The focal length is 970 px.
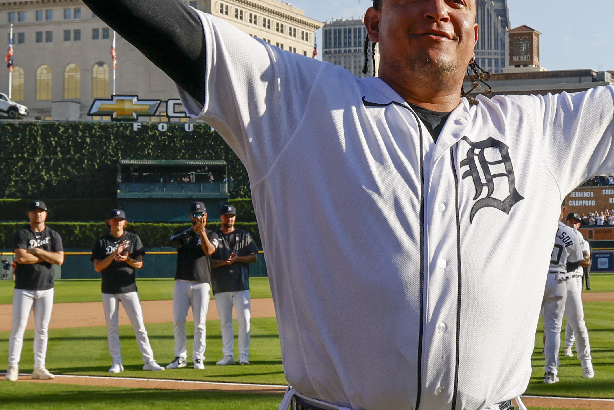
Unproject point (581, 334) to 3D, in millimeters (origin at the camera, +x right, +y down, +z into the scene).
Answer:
(3536, 1666, 12381)

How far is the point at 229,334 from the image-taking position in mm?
14798

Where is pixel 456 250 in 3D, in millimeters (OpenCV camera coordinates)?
(376, 114, 2424)

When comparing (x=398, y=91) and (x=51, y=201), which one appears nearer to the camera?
(x=398, y=91)

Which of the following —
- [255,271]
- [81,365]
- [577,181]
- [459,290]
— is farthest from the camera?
[255,271]

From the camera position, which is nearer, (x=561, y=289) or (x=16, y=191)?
(x=561, y=289)

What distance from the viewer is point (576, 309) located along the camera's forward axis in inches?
489

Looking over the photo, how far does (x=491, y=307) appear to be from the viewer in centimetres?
246

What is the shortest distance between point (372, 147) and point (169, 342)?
15826mm

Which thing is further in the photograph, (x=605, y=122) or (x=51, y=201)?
(x=51, y=201)

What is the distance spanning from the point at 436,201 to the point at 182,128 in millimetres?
58887

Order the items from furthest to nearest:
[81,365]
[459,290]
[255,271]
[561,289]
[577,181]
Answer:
[255,271], [81,365], [561,289], [577,181], [459,290]

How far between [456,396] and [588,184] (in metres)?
72.8

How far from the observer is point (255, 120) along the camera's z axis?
2456 mm

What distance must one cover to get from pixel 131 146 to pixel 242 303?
45471 millimetres

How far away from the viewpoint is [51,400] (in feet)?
37.2

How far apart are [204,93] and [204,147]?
57.0m

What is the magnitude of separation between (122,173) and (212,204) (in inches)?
218

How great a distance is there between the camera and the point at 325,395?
2460mm

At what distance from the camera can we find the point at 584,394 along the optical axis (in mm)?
11134

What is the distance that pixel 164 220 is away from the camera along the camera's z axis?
5739 centimetres

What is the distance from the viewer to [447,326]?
241cm

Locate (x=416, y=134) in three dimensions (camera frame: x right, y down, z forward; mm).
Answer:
(283, -182, 2490)
